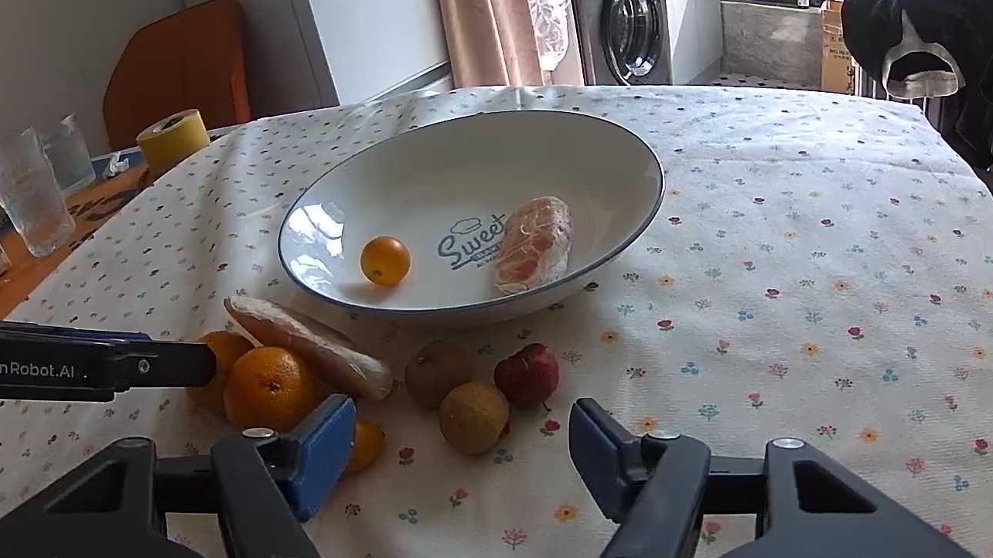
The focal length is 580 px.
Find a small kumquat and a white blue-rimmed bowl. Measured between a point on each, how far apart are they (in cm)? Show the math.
Small kumquat: pixel (385, 259), depth ≈ 29.1 cm
White blue-rimmed bowl: pixel (630, 148), depth ≈ 31.1 cm
Offset across the image ≈ 14.8 cm
Depth offset = 31.1 - 29.1 = 2.0 cm
Total distance = √(offset across the image² + depth offset²) = √(14.8² + 2.0²) = 14.9 cm
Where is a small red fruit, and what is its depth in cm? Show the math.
Pixel: (527, 373)
Edges: (503, 394), (557, 358)
Span in the image = √((557 - 503)² + (394 - 358)²) = 65 px
Physical span ≈ 2.5 cm
Distance from the camera = focal length × physical span / span in the image = 580 × 2.5 / 65 = 22.3 cm
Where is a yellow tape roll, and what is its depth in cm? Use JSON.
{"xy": [173, 138], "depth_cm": 56.3}
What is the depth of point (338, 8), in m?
1.022
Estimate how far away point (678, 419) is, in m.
0.203
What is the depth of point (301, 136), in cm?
56.1
